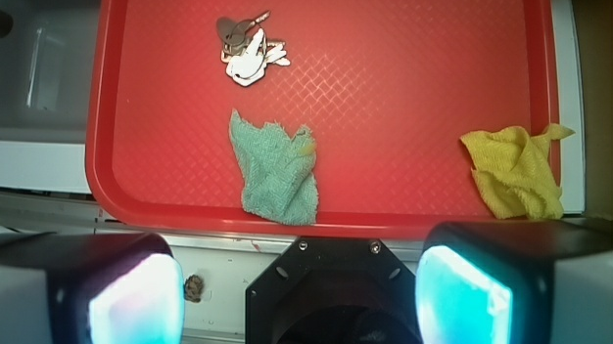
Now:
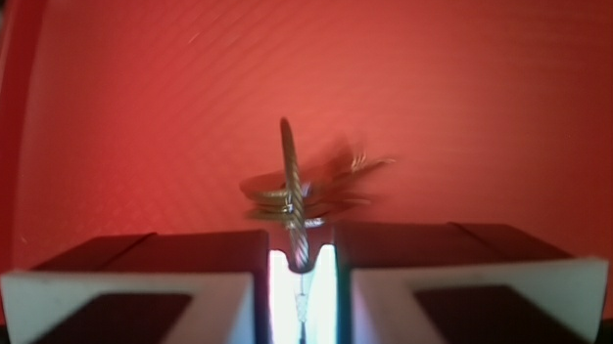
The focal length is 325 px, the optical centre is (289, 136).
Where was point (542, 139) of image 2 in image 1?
[399, 25]
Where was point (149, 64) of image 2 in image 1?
out of view
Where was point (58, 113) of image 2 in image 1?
[151, 19]
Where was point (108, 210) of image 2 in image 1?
[186, 68]
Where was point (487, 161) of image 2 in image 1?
[374, 35]
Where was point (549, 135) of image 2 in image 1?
[402, 23]
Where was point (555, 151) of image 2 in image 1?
[405, 30]
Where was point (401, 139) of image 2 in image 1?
[336, 26]
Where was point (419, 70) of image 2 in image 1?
out of view
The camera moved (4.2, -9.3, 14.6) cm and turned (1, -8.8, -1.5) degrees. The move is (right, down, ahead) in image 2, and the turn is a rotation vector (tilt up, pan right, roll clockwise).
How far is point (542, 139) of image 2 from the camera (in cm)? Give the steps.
In image 1: (399, 25)
Lens distortion: too large to triangulate
Depth ≈ 12.3 cm
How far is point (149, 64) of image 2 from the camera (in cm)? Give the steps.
In image 1: out of view, so can't triangulate
Depth ≈ 15.4 cm
